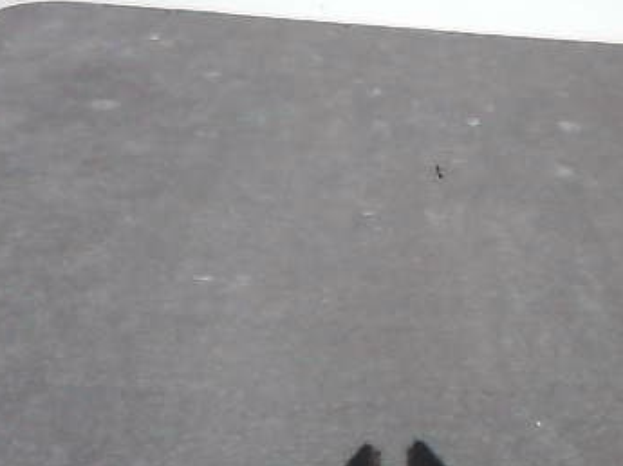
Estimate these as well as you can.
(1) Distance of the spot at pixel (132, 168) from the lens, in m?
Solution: 0.473 m.
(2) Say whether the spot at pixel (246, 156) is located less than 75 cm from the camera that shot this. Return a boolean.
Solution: true
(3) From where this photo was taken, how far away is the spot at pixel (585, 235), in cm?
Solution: The camera is 42.2 cm from the spot at pixel (585, 235).
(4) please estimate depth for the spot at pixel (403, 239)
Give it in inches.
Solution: About 16.3 in.
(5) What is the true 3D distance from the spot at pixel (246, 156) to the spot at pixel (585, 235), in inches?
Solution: About 7.9 in, straight-line.
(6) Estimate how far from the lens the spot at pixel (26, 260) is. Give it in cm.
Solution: It's roughly 39.0 cm from the lens.
